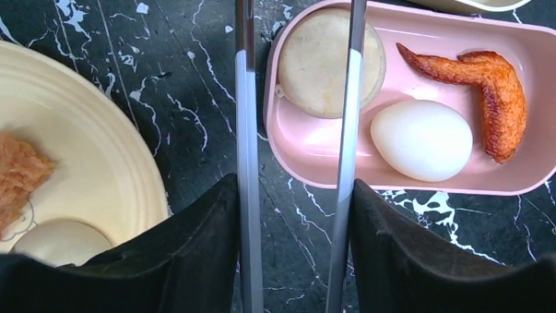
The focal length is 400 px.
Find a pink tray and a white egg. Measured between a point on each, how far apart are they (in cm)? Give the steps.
Pink tray: pixel (537, 49), depth ≈ 24.6 cm
White egg: pixel (420, 131), depth ≈ 22.4 cm
Gap in the image plane ≈ 9.5 cm
Depth gap = 24.6 - 22.4 = 2.2 cm
Total distance = √(gap in the image plane² + depth gap²) = √(9.5² + 2.2²) = 9.8 cm
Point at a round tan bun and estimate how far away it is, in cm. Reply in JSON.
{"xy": [314, 51], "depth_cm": 20.6}
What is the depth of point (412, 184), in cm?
23.2
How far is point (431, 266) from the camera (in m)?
0.067
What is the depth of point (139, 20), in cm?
22.4
